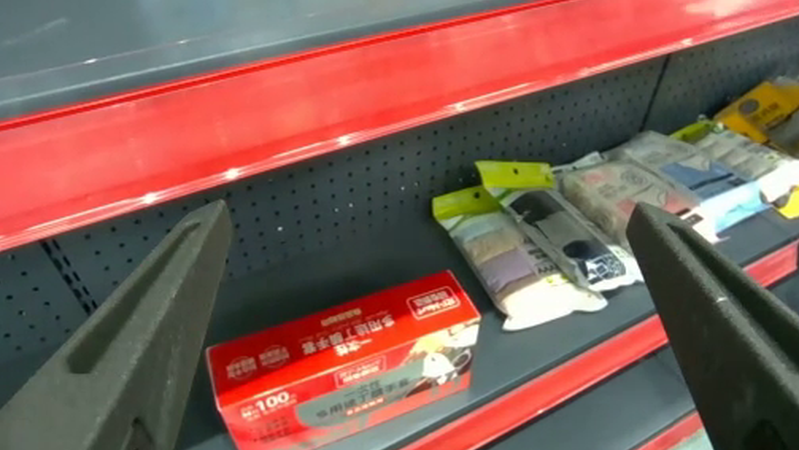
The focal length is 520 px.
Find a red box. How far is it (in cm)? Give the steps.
Pixel: (332, 372)
Opposite edges: (221, 413), (477, 327)
Size in the image = √((477 − 221)² + (413 − 327)²) = 270 px
Real size ≈ 23.6 cm
Distance = focal length × real size / size in the image = 520 × 23.6 / 270 = 45.5 cm
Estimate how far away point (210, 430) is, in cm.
53.3
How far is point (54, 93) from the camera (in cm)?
17.2
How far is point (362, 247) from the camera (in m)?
0.72
